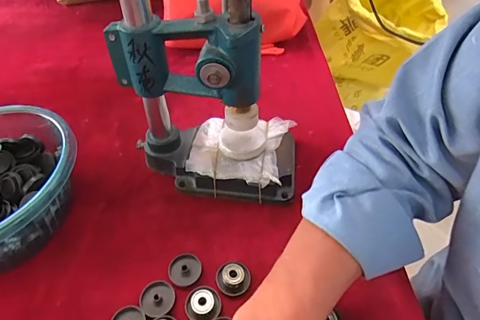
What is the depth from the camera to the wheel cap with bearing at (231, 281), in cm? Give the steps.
Edge pixels: (233, 261), (233, 297)
Real size across the view ≈ 3.6 cm
Size in the image = 297 - 261 = 36 px
Focal length ≈ 350 px
Depth = focal length × real size / size in the image = 350 × 3.6 / 36 = 35.0 cm
